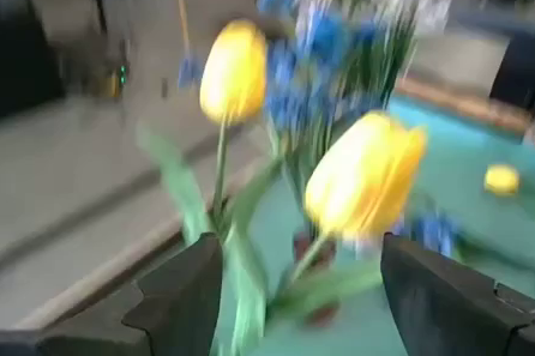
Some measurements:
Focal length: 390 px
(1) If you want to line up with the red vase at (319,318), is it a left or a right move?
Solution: Right, judging by the image.
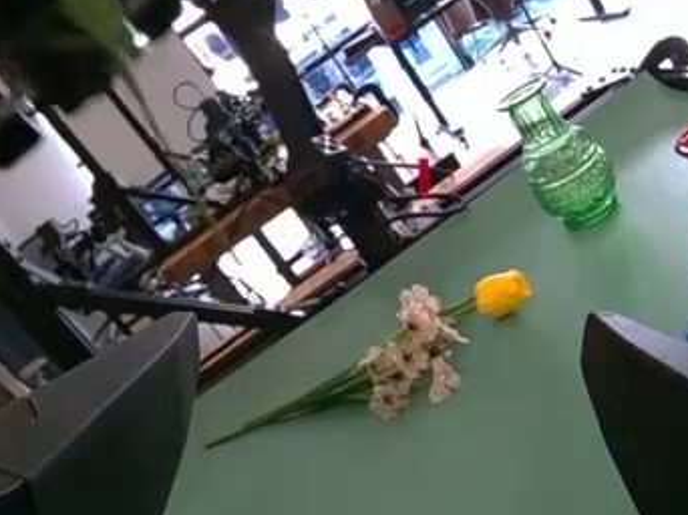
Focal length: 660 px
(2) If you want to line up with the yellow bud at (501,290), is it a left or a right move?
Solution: Right, judging by the image.
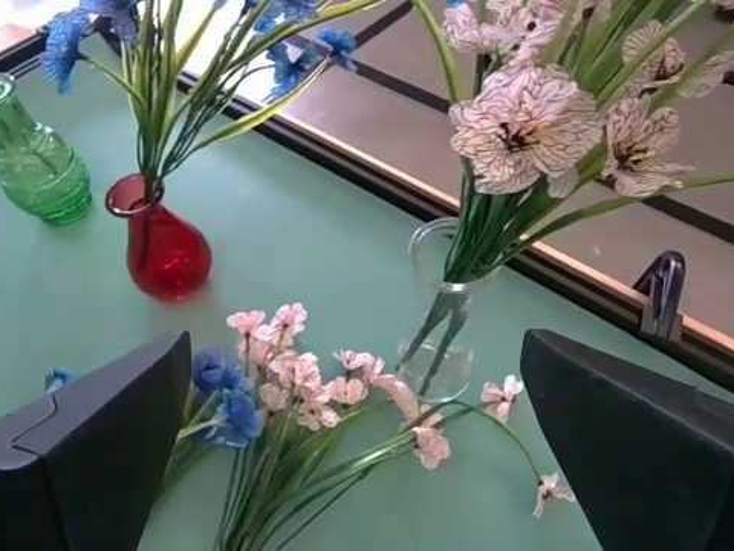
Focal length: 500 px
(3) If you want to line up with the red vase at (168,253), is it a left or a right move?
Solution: Left, judging by the image.
